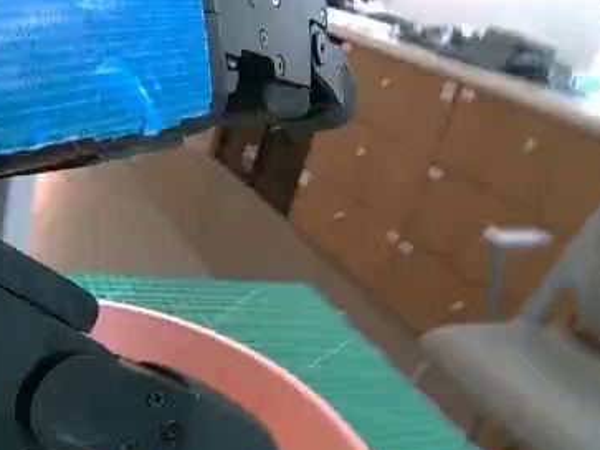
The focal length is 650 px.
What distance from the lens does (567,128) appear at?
1.70 metres

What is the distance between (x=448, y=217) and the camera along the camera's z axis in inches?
77.74

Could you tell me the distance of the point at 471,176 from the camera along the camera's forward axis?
1921 millimetres

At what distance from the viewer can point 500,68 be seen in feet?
7.09

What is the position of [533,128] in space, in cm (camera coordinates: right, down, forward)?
(59.5, -24.9, 177.2)

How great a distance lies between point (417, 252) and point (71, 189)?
4.050 feet

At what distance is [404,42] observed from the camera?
2435mm

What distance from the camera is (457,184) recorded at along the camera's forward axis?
1.96 m

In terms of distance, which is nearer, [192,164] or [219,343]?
[219,343]

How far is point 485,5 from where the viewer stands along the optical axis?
2.40 m

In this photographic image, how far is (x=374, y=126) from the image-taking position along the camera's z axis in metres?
2.27

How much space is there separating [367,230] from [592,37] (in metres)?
0.89

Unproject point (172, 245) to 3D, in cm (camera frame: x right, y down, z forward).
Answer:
(-42.6, 6.9, 213.4)

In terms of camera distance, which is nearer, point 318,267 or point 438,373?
point 438,373

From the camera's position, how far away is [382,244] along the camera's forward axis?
2192 millimetres

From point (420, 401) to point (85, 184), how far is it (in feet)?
7.07

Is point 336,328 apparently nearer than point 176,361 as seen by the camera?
No

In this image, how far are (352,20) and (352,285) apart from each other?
115.1 cm

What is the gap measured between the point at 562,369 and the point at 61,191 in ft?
5.61

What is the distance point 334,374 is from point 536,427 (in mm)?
768

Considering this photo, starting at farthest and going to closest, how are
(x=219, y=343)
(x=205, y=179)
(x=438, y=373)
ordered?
1. (x=205, y=179)
2. (x=438, y=373)
3. (x=219, y=343)

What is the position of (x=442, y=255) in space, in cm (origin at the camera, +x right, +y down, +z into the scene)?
(41.3, 9.1, 198.5)

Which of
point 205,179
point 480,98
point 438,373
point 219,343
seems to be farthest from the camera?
point 205,179
